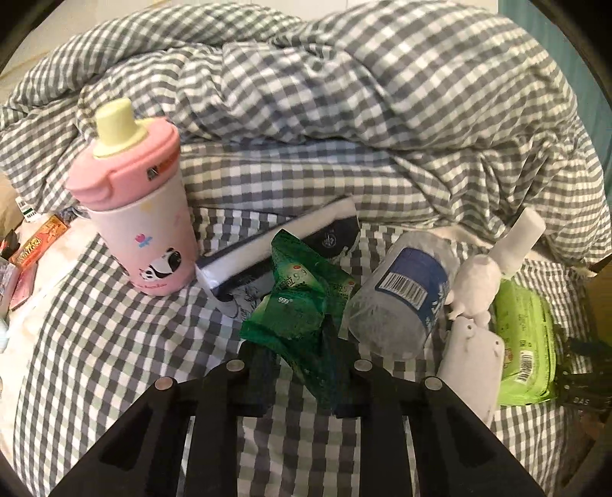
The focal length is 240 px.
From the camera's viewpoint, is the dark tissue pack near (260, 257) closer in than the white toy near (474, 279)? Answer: yes
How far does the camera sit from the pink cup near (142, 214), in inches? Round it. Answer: approximately 5 in
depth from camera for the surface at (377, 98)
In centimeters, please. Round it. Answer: approximately 15 cm
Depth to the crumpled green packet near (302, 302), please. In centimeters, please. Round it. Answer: approximately 11 cm
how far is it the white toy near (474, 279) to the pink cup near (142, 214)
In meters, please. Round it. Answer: approximately 0.26 m
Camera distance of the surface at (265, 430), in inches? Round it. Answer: approximately 5 in
